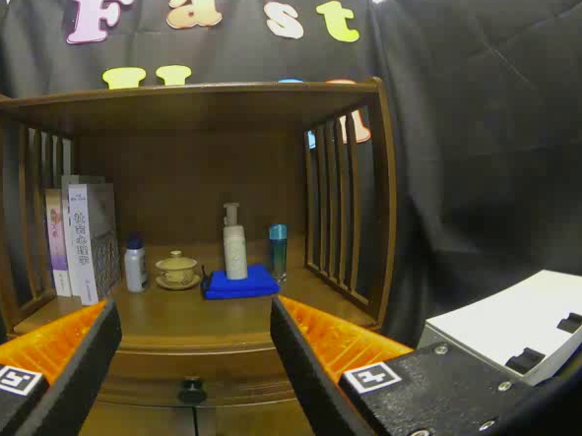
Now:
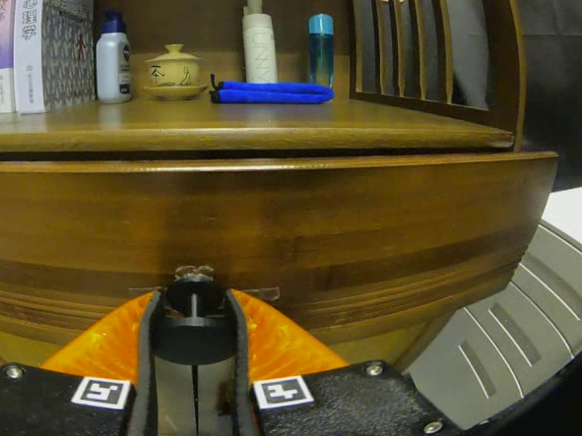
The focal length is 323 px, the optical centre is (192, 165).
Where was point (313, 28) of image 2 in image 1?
[273, 235]
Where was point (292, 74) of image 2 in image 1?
[261, 256]
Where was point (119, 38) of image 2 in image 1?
[139, 253]
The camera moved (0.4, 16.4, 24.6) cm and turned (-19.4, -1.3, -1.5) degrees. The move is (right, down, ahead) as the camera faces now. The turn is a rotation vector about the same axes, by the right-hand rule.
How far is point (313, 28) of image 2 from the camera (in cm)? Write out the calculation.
In image 1: (273, 235)
Lens distortion: too large to triangulate
Depth by eye ~ 38.6 cm
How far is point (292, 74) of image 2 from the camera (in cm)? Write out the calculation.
In image 1: (261, 256)
Lens distortion: too large to triangulate
Depth by eye ~ 49.9 cm
